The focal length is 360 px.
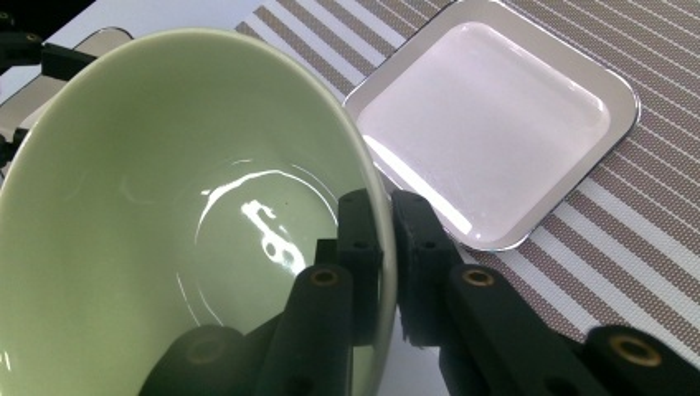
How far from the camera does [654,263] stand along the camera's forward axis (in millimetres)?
211

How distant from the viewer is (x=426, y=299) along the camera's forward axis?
7.8 cm

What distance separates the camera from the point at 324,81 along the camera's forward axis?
28.8cm

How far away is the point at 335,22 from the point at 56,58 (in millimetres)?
203

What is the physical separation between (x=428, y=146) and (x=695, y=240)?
0.167 meters

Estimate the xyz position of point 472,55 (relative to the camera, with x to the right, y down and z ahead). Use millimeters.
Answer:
(93, -107, 269)

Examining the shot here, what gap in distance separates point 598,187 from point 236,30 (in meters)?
0.314

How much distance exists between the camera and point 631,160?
0.230 meters

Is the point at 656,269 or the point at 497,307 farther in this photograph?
the point at 656,269

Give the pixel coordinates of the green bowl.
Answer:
(167, 216)

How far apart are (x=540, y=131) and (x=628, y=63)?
80 mm

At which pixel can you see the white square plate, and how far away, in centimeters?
(497,116), 25.3 centimeters

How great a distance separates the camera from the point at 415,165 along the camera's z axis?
253 millimetres

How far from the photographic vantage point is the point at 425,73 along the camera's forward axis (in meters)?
0.272

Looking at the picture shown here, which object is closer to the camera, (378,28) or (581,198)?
(581,198)

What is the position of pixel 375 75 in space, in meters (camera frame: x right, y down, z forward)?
(0.019, -0.089, 0.262)

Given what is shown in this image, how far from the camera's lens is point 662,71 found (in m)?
0.242

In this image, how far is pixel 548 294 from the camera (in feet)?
0.711
